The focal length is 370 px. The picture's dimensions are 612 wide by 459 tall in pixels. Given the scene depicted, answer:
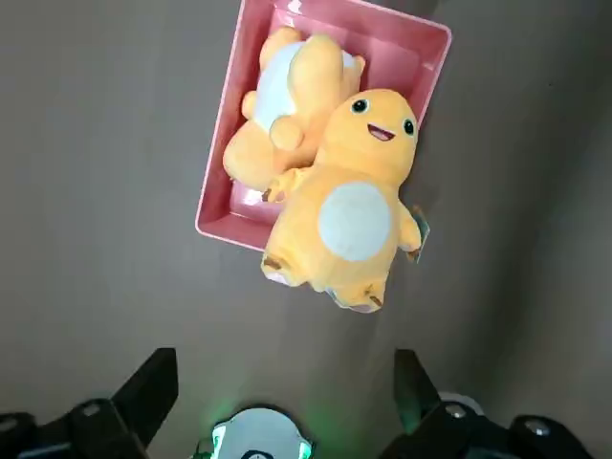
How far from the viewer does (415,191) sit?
1.856 ft

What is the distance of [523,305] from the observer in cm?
60.7

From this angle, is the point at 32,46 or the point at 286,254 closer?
the point at 286,254

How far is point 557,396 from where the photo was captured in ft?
2.134

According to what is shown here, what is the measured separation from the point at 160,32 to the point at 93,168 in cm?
23.1

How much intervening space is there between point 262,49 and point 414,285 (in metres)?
0.419

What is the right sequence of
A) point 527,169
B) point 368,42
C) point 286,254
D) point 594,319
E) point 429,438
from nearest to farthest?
point 429,438, point 286,254, point 368,42, point 527,169, point 594,319

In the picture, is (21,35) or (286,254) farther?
(21,35)

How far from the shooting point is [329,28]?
1.671ft

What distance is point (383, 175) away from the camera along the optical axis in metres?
0.399

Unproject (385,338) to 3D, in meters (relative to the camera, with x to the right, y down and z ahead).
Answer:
(0.134, 0.179, 0.636)

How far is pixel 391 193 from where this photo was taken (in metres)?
0.404

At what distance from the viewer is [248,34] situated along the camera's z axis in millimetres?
453

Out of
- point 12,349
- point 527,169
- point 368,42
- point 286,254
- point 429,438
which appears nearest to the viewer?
point 429,438

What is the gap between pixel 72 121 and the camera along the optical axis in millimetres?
561

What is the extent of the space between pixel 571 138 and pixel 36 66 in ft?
2.588

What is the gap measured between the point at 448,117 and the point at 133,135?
47.0 centimetres

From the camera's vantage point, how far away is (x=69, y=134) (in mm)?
567

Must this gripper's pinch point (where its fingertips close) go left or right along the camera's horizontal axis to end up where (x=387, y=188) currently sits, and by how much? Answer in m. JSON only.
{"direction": "right", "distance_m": 0.095}

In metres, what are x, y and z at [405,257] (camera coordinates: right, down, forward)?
(0.157, 0.037, 0.595)

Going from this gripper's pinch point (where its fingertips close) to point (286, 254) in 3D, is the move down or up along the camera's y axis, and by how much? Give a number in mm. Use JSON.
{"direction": "up", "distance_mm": 29}

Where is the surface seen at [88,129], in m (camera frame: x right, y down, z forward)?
(-0.336, -0.161, 0.564)

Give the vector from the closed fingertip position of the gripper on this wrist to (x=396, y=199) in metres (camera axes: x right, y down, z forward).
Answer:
(0.108, -0.090, 0.261)

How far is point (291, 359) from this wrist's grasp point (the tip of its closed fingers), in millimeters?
529

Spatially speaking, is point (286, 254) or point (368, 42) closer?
point (286, 254)

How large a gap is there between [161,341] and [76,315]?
157mm

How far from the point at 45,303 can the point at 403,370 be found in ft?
2.382
